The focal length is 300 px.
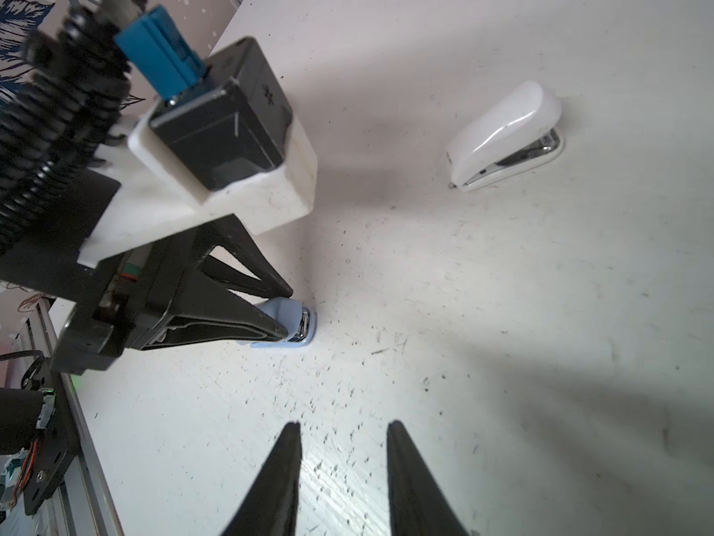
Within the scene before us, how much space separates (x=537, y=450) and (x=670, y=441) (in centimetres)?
4.3

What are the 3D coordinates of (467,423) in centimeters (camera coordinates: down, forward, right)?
(7.0, 14.8, 5.3)

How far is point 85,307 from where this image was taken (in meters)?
0.103

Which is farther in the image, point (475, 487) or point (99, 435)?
point (99, 435)

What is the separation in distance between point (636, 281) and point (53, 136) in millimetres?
222

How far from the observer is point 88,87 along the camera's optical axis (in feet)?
0.272

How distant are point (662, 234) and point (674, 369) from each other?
55 millimetres

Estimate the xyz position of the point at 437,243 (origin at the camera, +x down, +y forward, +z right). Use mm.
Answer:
(-15, 191, 50)

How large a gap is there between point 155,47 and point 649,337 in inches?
7.85

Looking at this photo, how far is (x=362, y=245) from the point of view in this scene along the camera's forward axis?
21.8cm

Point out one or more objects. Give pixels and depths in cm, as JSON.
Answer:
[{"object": "blue stapler", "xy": [287, 320], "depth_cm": 18.6}, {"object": "white stapler", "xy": [505, 135], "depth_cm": 16.0}, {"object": "table", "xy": [518, 324], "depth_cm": 15.3}]

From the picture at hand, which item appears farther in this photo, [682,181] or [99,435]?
[99,435]

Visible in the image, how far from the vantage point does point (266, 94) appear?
8.6 centimetres

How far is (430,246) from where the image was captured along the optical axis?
0.192m

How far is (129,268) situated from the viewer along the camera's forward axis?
0.117 metres

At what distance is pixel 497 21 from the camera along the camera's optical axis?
237 millimetres

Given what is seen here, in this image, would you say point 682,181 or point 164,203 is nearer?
point 164,203

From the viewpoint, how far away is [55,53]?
0.077 m
